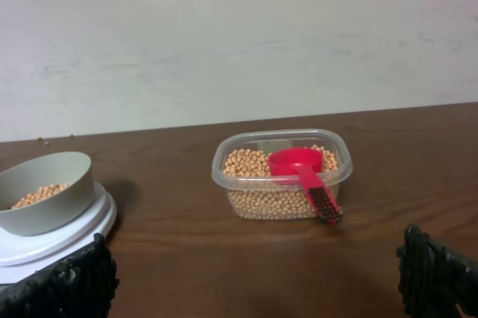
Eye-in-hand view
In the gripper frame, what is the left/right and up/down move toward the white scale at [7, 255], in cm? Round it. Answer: 25 centimeters to the left; 14 centimeters down
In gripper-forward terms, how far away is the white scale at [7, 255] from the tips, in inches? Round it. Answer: 6 inches
